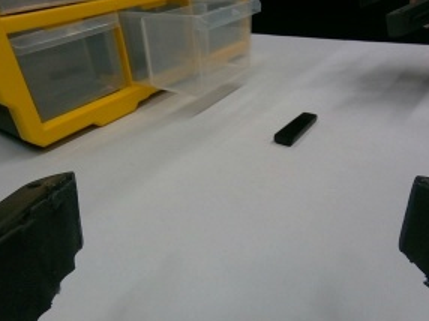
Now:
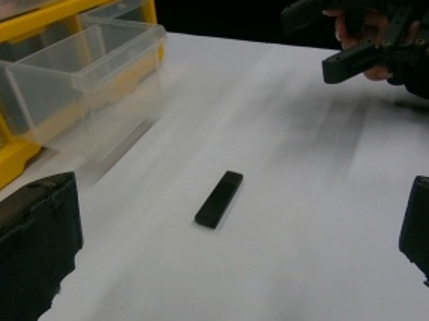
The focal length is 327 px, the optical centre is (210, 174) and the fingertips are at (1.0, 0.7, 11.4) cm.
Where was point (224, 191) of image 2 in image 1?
[300, 122]
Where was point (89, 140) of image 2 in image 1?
[196, 87]
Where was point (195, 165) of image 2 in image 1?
[276, 110]
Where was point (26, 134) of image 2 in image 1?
[143, 80]
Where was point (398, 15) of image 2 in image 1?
out of view
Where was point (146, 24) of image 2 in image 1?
out of view
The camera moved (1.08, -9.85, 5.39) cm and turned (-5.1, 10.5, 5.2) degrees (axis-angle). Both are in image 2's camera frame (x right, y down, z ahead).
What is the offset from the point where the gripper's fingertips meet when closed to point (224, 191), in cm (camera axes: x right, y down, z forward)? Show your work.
Match in image 1: (300, 122)
Lens distortion: small
Corrected for the turn = (300, 122) rotated by (5.1, -10.5, -5.2) degrees = (233, 89)
Shift in y = 89 - 191 = -102 px
Pixels from centre = 89 - 174 = -85 px
Depth = (focal length * move down - pixels from centre * move ahead) / shift = (327 * (-9.85) - (-85) * 5.39) / (-102) = (-3220.95 - (-458.15)) / (-102) = -2762.8 / (-102) = 27.1 cm
Right of the camera = (x - centre x) * depth / focal length = (224 - 210) * 27.1 / 327 = 1.2 cm
Down from the camera = (y - centre y) * depth / focal length = (191 - 174) * 27.1 / 327 = 1.4 cm
Offset = (right, down, depth) - fingertips = (1.2, 1.4, 27.1) - (1.0, 0.7, 11.4) = (0.2, 0.7, 15.7) cm
Between the fingers? no
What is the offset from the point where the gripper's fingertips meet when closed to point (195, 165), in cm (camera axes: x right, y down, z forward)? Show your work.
Match in image 1: (276, 110)
Lens distortion: small
Corrected for the turn = (276, 110) rotated by (5.1, -10.5, -5.2) degrees = (209, 78)
Shift in y = 78 - 165 = -87 px
Pixels from centre = 78 - 174 = -96 px
Depth = (focal length * move down - pixels from centre * move ahead) / shift = (327 * (-9.85) - (-96) * 5.39) / (-87) = (-3220.95 - (-517.44)) / (-87) = -2703.51 / (-87) = 31.1 cm
Right of the camera = (x - centre x) * depth / focal length = (195 - 210) * 31.1 / 327 = -1.4 cm
Down from the camera = (y - centre y) * depth / focal length = (165 - 174) * 31.1 / 327 = -0.9 cm
Offset = (right, down, depth) - fingertips = (-1.4, -0.9, 31.1) - (1.0, 0.7, 11.4) = (-2.4, -1.6, 19.7) cm
Between the fingers? no
